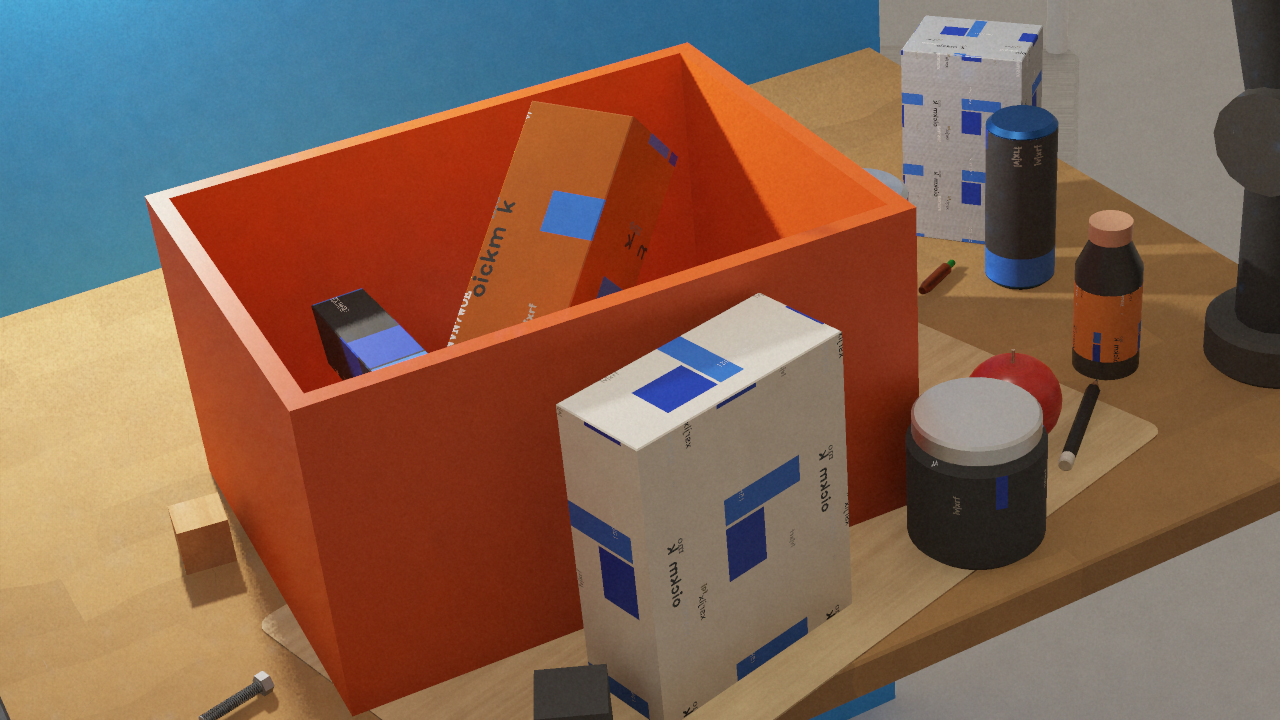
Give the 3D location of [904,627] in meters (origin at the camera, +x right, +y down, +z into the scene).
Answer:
(0.162, 0.163, 1.285)

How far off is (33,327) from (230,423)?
419mm

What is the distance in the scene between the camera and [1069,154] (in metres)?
2.566

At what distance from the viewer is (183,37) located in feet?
5.473

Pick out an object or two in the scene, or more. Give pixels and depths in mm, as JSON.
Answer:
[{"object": "box", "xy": [956, 113], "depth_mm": 1616}, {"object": "cube", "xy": [202, 533], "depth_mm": 1378}]

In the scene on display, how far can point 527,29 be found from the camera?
1.814 meters

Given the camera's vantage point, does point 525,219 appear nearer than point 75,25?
Yes

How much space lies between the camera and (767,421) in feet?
3.877

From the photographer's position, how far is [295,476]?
118.2 cm

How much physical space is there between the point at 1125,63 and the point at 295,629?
9.250 feet

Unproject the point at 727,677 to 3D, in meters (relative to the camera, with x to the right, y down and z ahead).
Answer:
(0.052, 0.188, 1.244)

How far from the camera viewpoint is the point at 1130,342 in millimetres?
1480

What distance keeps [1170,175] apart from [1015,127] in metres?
2.009

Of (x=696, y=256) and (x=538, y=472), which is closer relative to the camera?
(x=538, y=472)

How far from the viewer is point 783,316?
1.217m

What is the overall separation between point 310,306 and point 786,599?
411mm

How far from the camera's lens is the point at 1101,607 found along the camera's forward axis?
2.554 metres

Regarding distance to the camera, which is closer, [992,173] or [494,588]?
[494,588]
